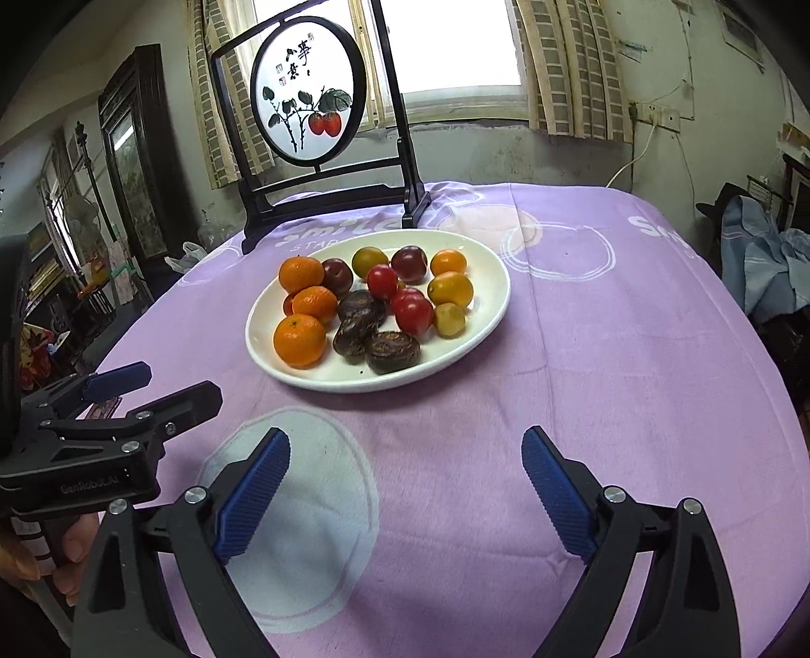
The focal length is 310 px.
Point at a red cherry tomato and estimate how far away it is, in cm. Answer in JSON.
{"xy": [380, 279], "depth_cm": 26.9}
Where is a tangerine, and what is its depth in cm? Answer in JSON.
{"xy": [299, 336], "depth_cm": 23.9}
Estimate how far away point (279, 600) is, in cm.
12.4
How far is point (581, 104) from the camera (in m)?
0.568
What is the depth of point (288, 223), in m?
0.612
